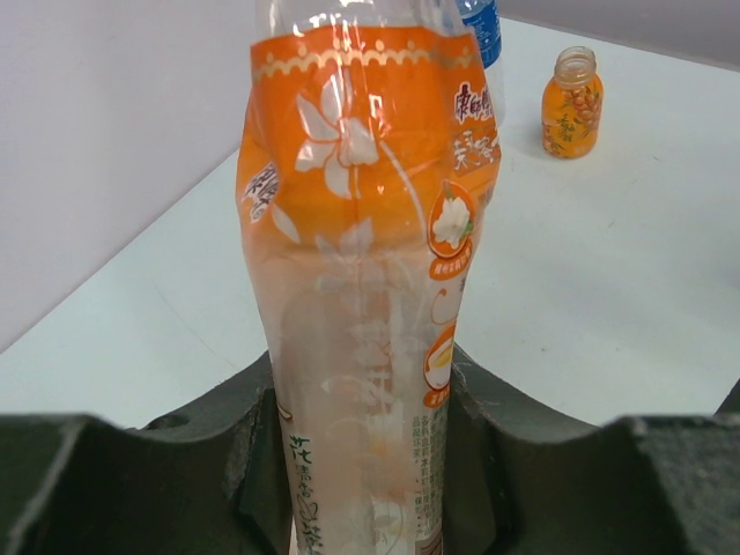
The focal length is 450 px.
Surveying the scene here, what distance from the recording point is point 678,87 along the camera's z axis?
1.816ft

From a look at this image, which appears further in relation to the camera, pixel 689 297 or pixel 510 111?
pixel 510 111

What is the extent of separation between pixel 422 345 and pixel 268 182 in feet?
0.14

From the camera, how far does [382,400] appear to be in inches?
3.53

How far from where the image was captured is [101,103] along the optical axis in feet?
1.90

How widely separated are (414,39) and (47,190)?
67.9cm

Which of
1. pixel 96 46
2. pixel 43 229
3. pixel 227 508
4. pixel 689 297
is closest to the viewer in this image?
pixel 227 508

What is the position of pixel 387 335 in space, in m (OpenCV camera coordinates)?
(0.003, 0.010, 0.084)

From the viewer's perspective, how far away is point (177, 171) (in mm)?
696

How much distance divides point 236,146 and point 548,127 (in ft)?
1.59

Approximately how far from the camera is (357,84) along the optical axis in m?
0.07

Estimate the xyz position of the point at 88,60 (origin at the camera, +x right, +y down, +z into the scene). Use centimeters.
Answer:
(-35.0, -27.0, 54.7)

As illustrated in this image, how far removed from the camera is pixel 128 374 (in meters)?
0.56

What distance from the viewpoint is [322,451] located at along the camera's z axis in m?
0.09

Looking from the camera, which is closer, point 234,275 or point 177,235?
point 234,275

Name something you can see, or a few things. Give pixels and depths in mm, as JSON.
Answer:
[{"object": "orange-labelled bottle", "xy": [364, 231], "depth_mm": 75}]

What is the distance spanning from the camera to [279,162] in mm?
76

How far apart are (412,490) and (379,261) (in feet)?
0.18
